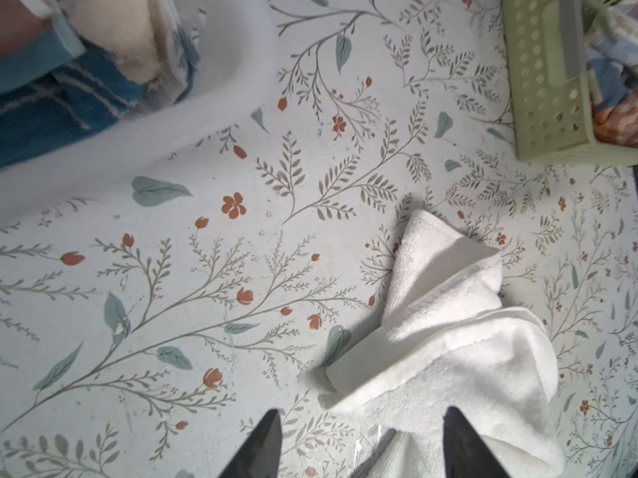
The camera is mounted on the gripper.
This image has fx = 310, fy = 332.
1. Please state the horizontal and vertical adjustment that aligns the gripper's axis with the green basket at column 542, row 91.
Needs 0.196 m right and 0.079 m up to point at the green basket at column 542, row 91.
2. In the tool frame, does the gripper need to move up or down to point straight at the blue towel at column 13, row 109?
In the gripper's frame, pointing straight at the blue towel at column 13, row 109 requires the gripper to move up.
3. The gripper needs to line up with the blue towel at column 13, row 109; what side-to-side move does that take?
Around 0.165 m left.
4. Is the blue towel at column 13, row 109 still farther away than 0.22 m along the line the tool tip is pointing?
nope
